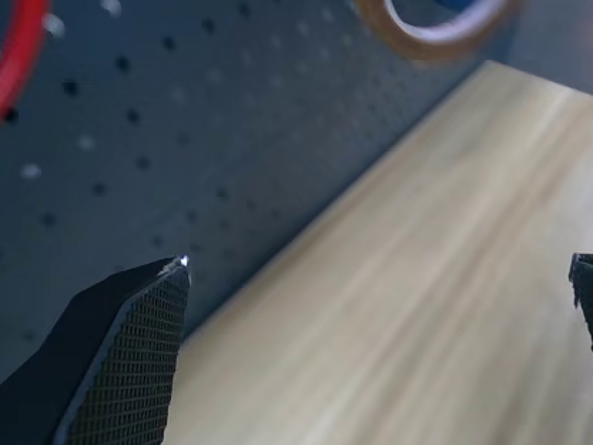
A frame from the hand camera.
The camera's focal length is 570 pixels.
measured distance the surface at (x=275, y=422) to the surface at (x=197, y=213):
12 cm
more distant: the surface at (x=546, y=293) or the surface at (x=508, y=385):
the surface at (x=546, y=293)
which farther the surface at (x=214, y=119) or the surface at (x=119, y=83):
the surface at (x=214, y=119)
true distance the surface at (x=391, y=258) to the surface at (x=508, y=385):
12 cm
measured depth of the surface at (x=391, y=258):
39 cm
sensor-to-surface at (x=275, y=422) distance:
31 cm
